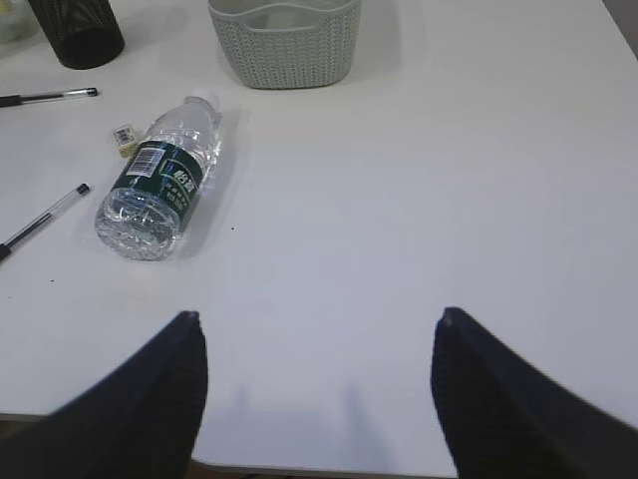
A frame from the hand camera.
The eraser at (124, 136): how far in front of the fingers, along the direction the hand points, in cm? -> 38.0 cm.
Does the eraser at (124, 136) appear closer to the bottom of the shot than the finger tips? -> No.
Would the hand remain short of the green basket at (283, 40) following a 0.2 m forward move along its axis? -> Yes.
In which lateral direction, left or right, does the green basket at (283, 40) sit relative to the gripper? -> Left.
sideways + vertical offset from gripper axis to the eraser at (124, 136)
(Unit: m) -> 0.182 m left, 0.052 m down.
